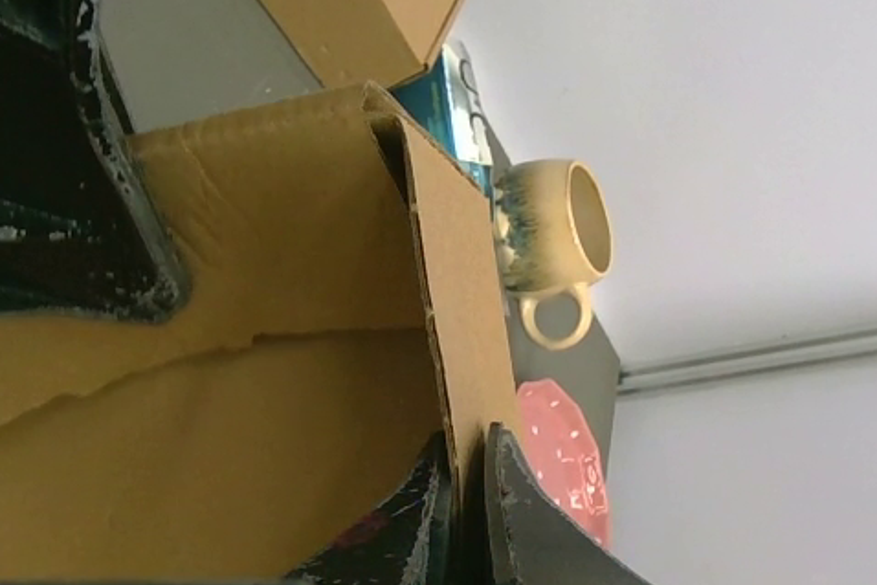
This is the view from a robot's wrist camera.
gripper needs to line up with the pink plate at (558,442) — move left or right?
Right

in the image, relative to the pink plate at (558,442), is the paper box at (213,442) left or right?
Left

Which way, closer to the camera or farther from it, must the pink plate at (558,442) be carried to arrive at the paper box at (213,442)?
Closer

